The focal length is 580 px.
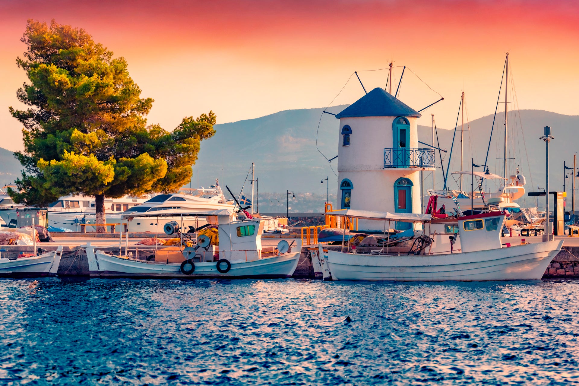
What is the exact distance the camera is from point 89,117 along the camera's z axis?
43125mm

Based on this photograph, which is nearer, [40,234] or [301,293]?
[301,293]

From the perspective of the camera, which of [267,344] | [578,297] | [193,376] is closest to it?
[193,376]

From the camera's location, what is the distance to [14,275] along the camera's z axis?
3020 centimetres

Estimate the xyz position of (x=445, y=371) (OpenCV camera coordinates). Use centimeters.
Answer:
(416, 477, 1552)

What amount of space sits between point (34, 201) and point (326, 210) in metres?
20.9

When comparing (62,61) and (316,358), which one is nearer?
(316,358)

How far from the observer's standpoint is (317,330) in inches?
770

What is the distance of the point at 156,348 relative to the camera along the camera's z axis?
57.3 ft

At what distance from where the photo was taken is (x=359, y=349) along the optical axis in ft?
57.4

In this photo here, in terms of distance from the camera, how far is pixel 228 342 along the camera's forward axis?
18.1 metres

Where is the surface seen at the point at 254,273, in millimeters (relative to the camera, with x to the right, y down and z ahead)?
(-1791, 4063, 29406)

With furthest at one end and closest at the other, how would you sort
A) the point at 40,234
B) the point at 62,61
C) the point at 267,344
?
the point at 62,61
the point at 40,234
the point at 267,344

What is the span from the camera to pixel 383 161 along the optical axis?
1497 inches

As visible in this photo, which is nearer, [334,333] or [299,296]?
[334,333]

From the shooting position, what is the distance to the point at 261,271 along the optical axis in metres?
29.4

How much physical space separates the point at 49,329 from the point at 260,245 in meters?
12.8

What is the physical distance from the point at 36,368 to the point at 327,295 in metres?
12.7

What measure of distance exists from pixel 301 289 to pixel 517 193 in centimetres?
5497

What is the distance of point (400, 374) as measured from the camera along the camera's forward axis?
50.1 feet

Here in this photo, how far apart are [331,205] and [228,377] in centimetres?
2822

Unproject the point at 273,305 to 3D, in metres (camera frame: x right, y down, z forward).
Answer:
(-0.63, 4.46, 23.09)

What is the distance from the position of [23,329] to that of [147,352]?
5282mm
